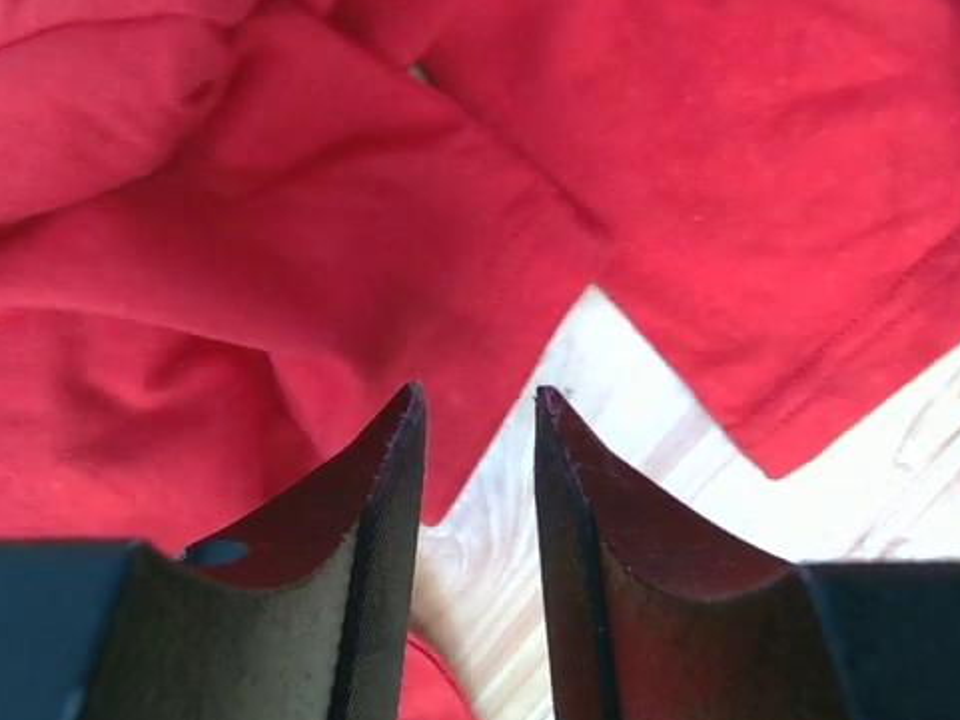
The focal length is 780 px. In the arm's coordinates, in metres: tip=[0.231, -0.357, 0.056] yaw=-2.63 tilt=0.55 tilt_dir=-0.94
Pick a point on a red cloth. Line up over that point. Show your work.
Red cloth: at (765, 74)
Where the gripper would land: (488, 363)
Error right in the picture: about 0.057 m
Error up in the picture: about 0.062 m
Picture right, in the arm's axes = (cos(yaw), sin(yaw)) = (cos(-2.63), sin(-2.63)) = (-0.872, -0.490)
Picture up, in the arm's axes = (-sin(yaw), cos(yaw)) = (0.490, -0.872)
Move = error right * picture right + error up * picture up = 0.057 * (-0.872, -0.490) + 0.062 * (0.490, -0.872) = (-0.019, -0.082) m
Target = tip + move = (0.231, -0.357) + (-0.019, -0.082) = (0.212, -0.439) m
Length of the move = sqrt((-0.019)^2 + (-0.082)^2) = 0.084 m
Lined up before moving (within 0.02 m)? 0.084 >= 0.02, so no
